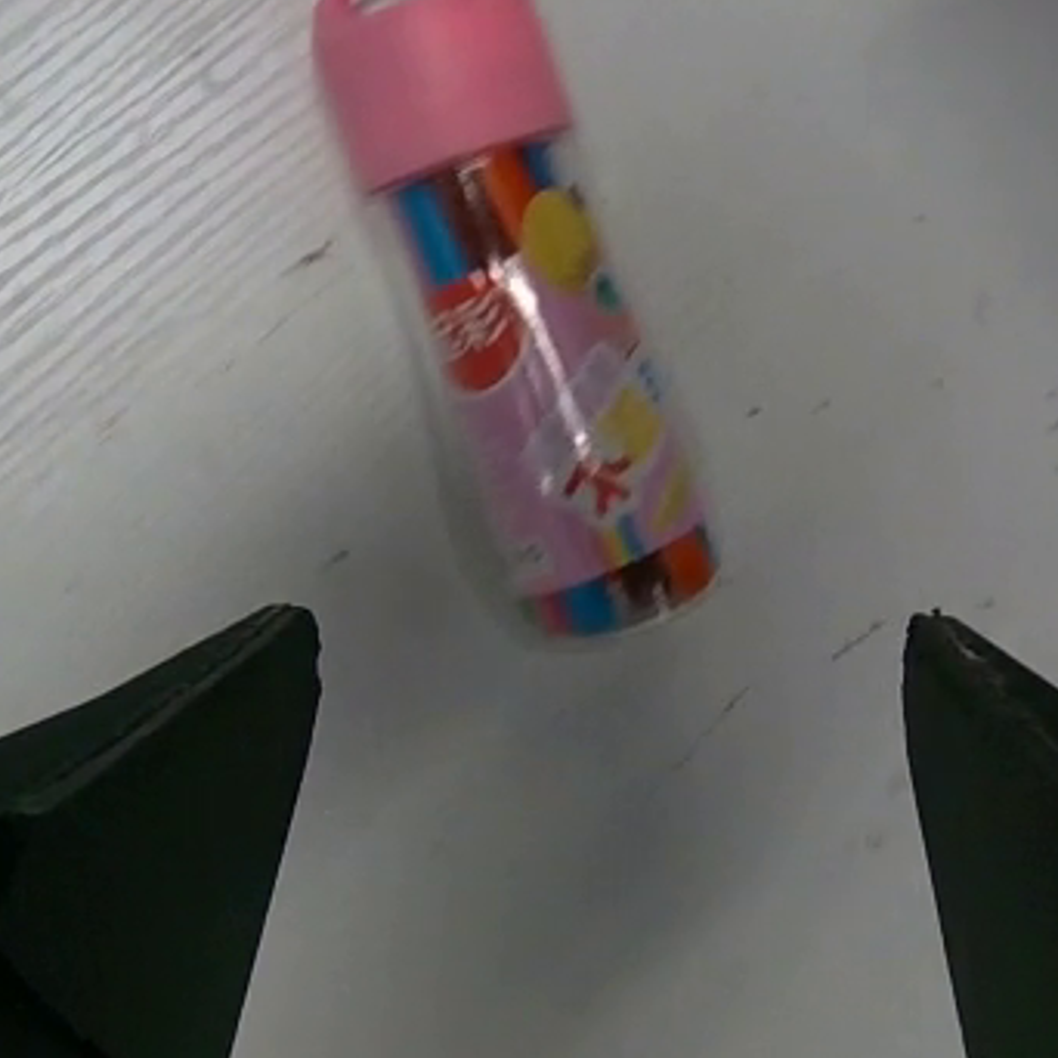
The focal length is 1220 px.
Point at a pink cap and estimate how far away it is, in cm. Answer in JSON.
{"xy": [440, 72], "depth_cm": 21.0}
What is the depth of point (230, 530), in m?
0.248
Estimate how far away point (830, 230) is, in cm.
28.0
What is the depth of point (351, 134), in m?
0.218
